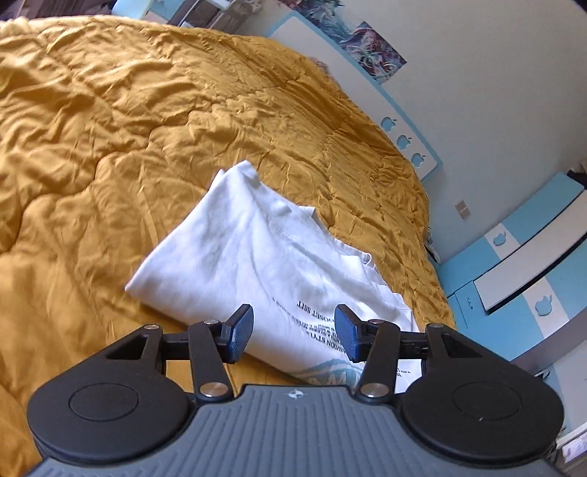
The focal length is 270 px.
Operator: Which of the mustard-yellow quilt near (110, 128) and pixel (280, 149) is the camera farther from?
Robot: pixel (280, 149)
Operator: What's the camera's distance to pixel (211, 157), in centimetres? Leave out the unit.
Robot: 37.9
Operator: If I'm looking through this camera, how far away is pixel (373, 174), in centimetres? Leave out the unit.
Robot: 140.2
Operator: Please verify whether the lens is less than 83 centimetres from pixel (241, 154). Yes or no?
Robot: yes
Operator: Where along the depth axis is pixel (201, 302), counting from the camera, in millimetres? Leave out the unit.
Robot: 193
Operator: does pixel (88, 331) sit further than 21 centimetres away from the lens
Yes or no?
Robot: no
